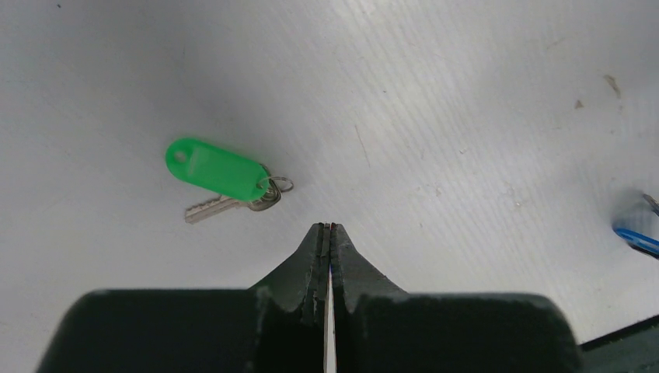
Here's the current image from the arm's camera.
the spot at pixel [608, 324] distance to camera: 27.2 centimeters
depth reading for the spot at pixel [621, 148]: 17.7 centimeters
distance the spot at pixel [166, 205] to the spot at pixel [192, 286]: 6.2 centimeters
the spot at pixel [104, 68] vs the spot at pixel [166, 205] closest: the spot at pixel [104, 68]
